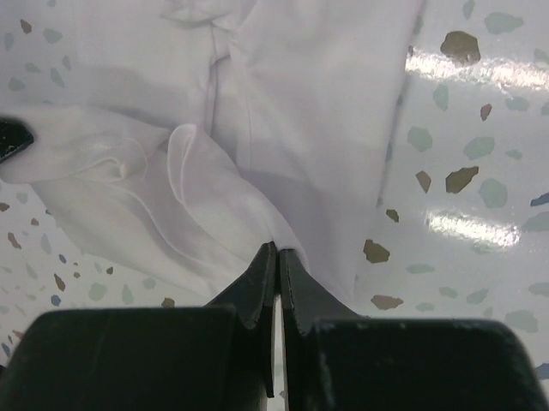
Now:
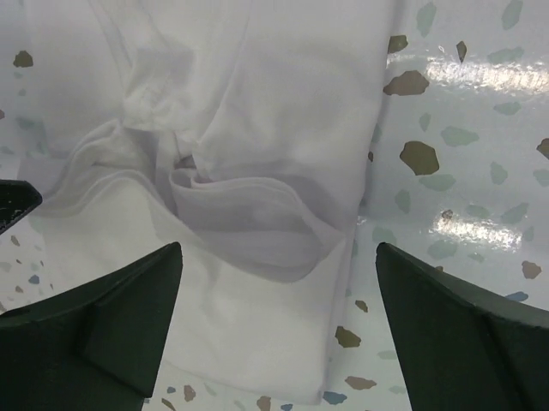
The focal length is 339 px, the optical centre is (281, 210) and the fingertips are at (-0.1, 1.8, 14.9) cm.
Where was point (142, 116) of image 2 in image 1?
[181, 2]
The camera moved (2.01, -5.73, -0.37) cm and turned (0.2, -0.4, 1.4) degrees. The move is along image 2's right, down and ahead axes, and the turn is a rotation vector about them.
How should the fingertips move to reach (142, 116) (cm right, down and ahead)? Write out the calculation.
Same point in image 1: (181, 2)
Lens distortion: small
With the camera's turn undone = (181, 2) rotated by (-0.2, 0.4, -1.4) degrees = (179, 7)
Shift in y = 7 - 116 = -109 px
Pixels from centre = 7 - 210 = -203 px
Depth = (focal length · move down - pixels from centre · move ahead) / shift = (339 · (-5.73) - (-203) · (-0.37)) / (-109) = (-1942.47 - 75.11) / (-109) = -2017.58 / (-109) = 18.5 cm
Right of the camera = (x - centre x) · depth / focal length = (142 - 281) · 18.5 / 339 = -7.6 cm
Down from the camera = (y - centre y) · depth / focal length = (116 - 210) · 18.5 / 339 = -5.1 cm
Offset = (right, down, depth) - fingertips = (-7.6, -5.1, 18.5) - (-0.1, 1.8, 14.9) = (-7.5, -6.9, 3.6) cm
Between the fingers? no
